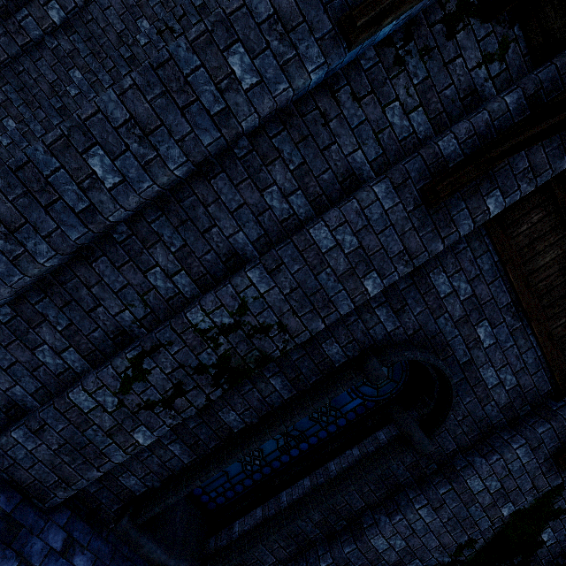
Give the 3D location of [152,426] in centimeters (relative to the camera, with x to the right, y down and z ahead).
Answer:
(-142, 156, 308)

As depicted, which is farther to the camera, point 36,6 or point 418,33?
point 36,6

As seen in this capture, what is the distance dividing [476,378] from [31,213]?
524 cm

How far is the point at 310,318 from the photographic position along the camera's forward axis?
2984mm

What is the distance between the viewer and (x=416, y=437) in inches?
136

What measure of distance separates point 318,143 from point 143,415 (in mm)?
3399

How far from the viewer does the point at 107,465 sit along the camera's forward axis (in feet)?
10.3

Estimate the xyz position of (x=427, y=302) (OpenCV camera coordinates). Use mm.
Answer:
(1732, 238, 3391)

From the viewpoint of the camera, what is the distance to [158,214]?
2887 millimetres

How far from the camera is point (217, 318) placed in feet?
9.46

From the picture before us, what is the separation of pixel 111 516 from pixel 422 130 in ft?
19.3

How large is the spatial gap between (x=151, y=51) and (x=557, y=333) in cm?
776

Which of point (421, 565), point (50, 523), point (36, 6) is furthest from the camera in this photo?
point (36, 6)

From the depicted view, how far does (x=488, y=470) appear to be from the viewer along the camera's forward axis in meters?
3.68

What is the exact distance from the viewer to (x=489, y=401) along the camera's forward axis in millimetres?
3793

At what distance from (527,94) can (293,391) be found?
3.91 m

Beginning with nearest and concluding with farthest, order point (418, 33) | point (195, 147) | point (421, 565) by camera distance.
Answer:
1. point (195, 147)
2. point (418, 33)
3. point (421, 565)

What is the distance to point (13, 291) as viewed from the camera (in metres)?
2.70

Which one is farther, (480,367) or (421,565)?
(421,565)

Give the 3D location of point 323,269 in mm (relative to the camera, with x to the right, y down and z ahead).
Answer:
(410, -140, 2881)

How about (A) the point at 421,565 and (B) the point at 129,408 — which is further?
(A) the point at 421,565

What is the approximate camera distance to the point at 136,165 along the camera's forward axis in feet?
8.23

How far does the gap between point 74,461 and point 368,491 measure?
12.1 ft
